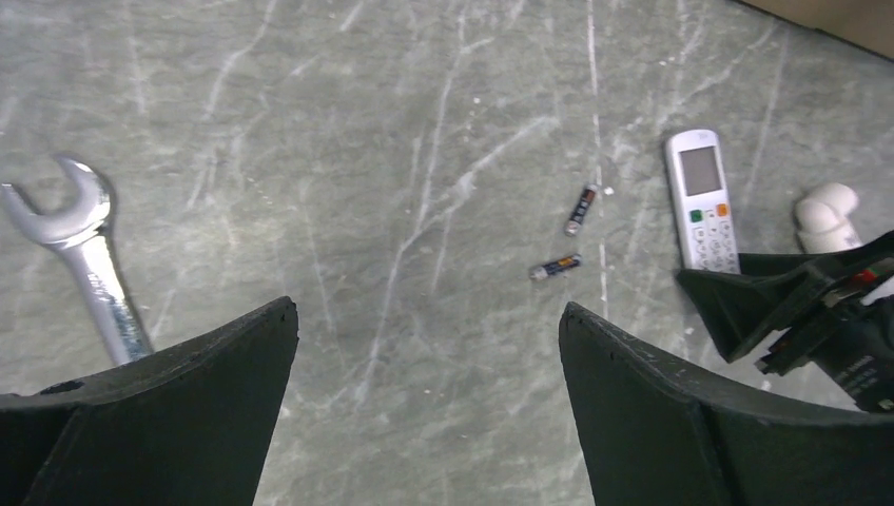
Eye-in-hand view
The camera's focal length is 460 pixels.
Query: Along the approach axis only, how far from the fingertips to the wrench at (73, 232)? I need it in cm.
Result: 8.5 centimeters
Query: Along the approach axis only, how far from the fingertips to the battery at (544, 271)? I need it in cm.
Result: 12.4 centimeters
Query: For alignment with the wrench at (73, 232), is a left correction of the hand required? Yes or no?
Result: yes
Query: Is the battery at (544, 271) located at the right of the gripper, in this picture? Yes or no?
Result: yes
